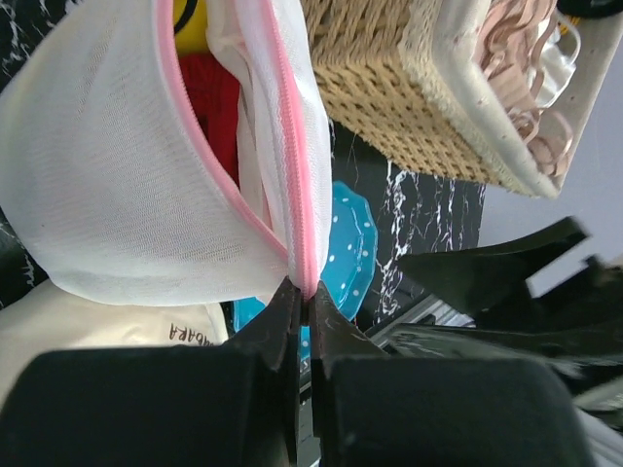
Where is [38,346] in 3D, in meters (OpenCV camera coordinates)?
(-0.138, 0.055, 0.189)

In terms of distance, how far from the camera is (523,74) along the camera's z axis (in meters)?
0.35

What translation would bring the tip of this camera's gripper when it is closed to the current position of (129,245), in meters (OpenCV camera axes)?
(-0.076, -0.016, 0.011)

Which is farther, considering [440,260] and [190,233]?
[440,260]

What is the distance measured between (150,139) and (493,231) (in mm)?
707

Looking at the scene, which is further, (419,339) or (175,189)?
(419,339)

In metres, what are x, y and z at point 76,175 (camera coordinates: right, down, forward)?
(-0.097, -0.025, 0.154)

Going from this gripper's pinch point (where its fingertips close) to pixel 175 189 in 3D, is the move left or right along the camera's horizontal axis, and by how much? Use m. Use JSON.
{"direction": "left", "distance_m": 0.049}

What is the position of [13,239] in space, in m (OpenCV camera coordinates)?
(-0.184, 0.002, 0.231)

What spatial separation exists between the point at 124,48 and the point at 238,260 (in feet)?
0.28

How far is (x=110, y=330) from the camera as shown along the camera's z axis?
21.3 centimetres

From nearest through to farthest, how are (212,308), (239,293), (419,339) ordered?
(239,293), (419,339), (212,308)

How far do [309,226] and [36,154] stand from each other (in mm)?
125

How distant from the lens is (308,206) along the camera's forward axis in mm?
121

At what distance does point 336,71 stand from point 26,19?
181 millimetres

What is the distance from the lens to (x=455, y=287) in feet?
0.91

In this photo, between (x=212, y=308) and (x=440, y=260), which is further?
(x=212, y=308)

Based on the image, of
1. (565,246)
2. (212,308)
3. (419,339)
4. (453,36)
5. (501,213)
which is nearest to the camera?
(453,36)

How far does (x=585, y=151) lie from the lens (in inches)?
23.32

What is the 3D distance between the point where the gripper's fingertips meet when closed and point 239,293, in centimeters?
3.4

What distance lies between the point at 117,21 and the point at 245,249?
3.54 inches

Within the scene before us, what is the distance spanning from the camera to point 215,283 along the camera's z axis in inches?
6.48

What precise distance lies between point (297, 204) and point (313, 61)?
7.09 inches

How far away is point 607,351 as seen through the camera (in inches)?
6.76

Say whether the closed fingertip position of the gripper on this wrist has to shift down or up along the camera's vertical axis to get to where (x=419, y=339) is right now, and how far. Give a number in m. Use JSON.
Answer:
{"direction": "down", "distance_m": 0.039}

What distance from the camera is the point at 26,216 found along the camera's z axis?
17.5 centimetres

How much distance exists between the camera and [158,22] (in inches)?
4.61
